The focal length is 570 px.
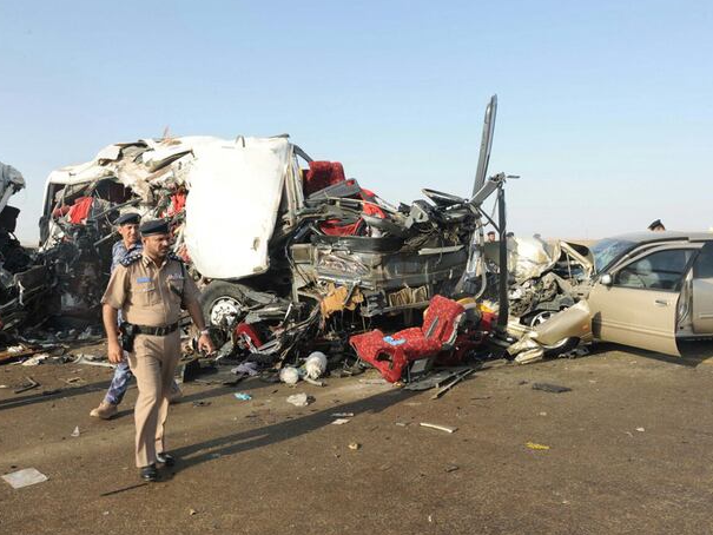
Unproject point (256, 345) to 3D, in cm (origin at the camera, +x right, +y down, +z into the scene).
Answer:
(-126, 98, 714)

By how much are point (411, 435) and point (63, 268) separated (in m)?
7.42

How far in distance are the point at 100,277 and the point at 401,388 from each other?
20.6ft

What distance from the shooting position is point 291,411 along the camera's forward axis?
17.5 feet

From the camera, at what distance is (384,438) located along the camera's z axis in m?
4.57

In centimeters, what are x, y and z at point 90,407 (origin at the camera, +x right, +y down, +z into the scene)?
(-260, 136, 548)

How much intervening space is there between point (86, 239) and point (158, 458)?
686 cm

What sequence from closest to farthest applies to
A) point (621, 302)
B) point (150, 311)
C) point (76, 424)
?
point (150, 311) → point (76, 424) → point (621, 302)

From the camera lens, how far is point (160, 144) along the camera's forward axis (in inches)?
454

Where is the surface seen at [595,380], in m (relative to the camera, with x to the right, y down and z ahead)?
(2.62, 1.23, 6.46)

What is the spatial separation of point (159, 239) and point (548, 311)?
624 cm

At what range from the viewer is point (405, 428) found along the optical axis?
15.8ft

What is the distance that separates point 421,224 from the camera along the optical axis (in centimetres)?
697

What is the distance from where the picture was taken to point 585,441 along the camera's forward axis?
455cm

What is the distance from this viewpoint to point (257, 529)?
313 centimetres

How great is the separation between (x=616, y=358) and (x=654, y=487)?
158 inches

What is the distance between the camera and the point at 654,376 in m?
6.59

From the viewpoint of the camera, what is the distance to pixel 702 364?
7.09 m

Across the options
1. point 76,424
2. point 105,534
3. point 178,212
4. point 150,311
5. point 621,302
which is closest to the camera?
point 105,534

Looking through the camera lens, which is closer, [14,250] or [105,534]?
[105,534]

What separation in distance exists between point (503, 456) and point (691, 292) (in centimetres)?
455

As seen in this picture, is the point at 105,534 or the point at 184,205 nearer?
the point at 105,534

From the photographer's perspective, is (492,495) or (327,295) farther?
(327,295)
